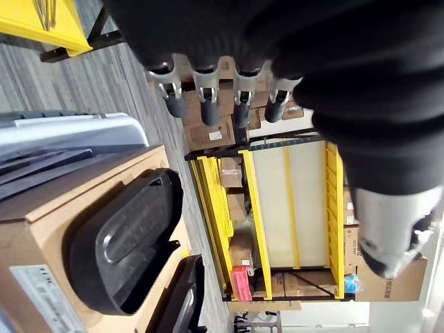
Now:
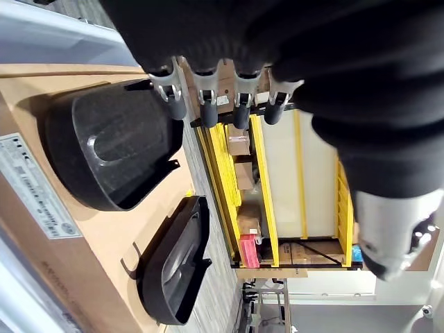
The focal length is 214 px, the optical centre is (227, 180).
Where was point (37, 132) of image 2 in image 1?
[61, 259]
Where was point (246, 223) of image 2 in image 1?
[238, 254]
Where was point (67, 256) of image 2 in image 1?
out of view
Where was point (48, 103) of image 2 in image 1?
[72, 228]
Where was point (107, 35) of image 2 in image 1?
[119, 123]
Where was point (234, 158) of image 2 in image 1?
[227, 190]
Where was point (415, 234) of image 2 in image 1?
on the gripper
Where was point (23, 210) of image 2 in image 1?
[40, 318]
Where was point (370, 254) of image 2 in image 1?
on the gripper
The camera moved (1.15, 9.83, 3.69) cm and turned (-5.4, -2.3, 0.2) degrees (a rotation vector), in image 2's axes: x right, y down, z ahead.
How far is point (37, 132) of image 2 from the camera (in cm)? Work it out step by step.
In image 1: (61, 259)
Lens distortion: small
Corrected for the turn = (61, 259) rotated by (5.4, 2.3, -0.2) degrees = (79, 235)
Shift in y = 235 - 132 = 103 px
Pixels from centre = 235 - 180 = 55 px
Depth = (focal length * move down - pixels from centre * move ahead) / shift = (214 * 9.83 - 55 * 3.69) / 103 = (2103.62 - 202.95) / 103 = 1900.67 / 103 = 18.5 cm
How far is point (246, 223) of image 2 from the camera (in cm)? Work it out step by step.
In image 1: (238, 254)
Lens distortion: small
Corrected for the turn = (238, 254) rotated by (5.4, 2.3, -0.2) degrees = (246, 232)
Shift in y = 232 - 223 = 9 px, too small to triangulate
Depth ~ 215.0 cm
